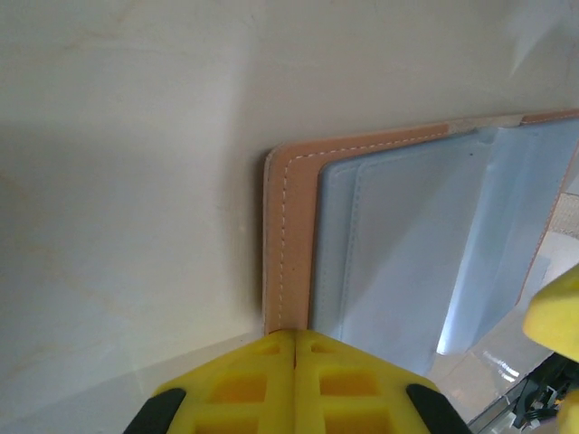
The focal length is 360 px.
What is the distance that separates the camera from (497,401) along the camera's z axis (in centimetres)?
29.1

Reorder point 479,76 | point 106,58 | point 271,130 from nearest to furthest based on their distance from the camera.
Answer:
point 106,58 < point 271,130 < point 479,76

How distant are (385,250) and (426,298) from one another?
3.9cm

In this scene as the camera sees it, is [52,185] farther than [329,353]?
No

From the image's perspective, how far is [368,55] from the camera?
0.256 feet

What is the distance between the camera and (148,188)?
2.42 inches

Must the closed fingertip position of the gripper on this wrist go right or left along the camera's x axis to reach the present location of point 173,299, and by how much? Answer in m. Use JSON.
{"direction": "left", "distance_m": 0.026}

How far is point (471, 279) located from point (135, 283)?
0.13 metres

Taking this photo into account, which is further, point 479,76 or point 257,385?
point 479,76

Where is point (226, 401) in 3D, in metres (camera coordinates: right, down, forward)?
(-0.012, 0.035, 0.067)

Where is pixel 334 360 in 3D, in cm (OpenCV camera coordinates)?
(0.9, 3.0, 7.3)

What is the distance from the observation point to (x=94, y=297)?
63 millimetres

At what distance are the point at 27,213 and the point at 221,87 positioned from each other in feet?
0.12

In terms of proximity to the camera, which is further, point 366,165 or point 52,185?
point 366,165

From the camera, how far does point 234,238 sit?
0.249 feet

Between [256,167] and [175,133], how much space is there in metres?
0.02

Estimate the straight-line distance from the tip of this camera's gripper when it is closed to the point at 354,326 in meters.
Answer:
0.02

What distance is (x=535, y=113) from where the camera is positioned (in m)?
0.13

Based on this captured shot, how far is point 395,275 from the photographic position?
10.3cm

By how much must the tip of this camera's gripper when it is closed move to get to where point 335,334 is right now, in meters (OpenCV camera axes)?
(0.011, -0.003, 0.003)

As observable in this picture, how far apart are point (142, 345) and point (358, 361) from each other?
0.146 feet

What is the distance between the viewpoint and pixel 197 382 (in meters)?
0.07

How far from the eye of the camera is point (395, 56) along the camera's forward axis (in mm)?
82

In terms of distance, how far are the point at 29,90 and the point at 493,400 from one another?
13.62 inches

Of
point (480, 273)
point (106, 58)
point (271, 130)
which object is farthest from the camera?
point (480, 273)

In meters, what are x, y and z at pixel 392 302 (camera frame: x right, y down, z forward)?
(0.031, 0.026, 0.108)

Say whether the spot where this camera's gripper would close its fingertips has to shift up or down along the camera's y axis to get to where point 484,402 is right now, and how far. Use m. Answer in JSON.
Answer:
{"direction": "down", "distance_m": 0.108}
